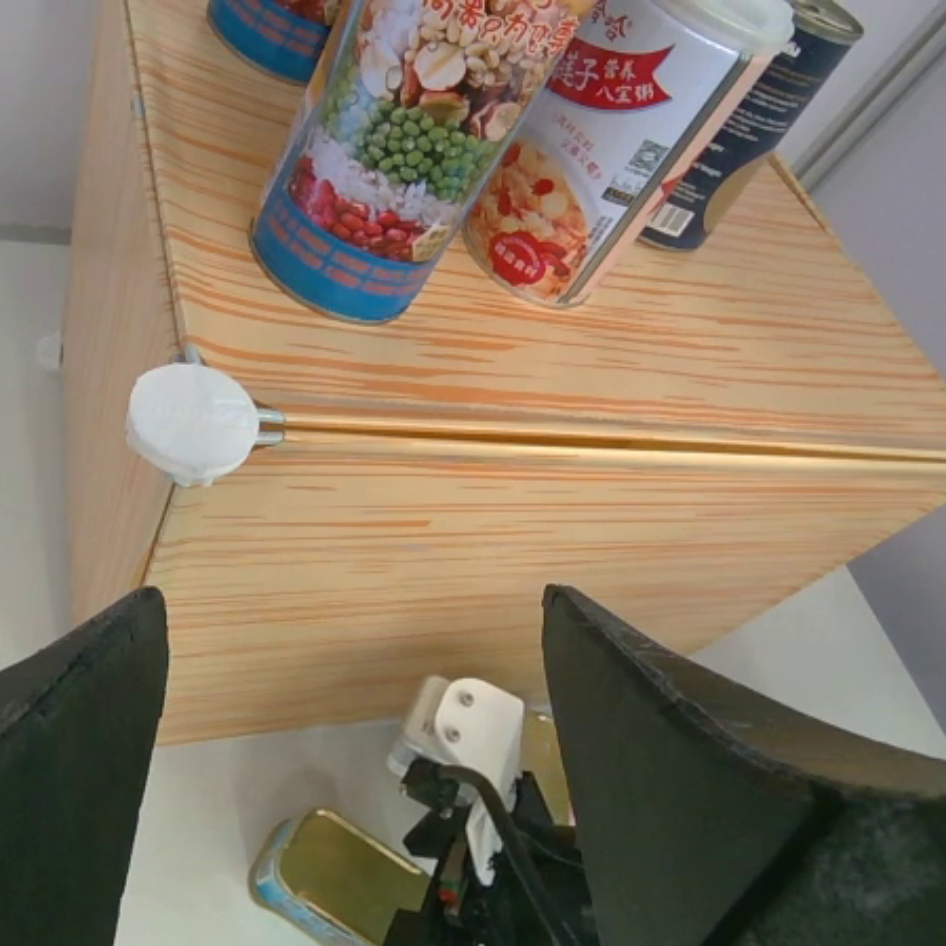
The horizontal offset in the image from the tool tip to the tall can at (422, 89) is 1.9 cm right.
For the fingertips to be even with the tall can at (422, 89), the arm must advance 14.5 cm.
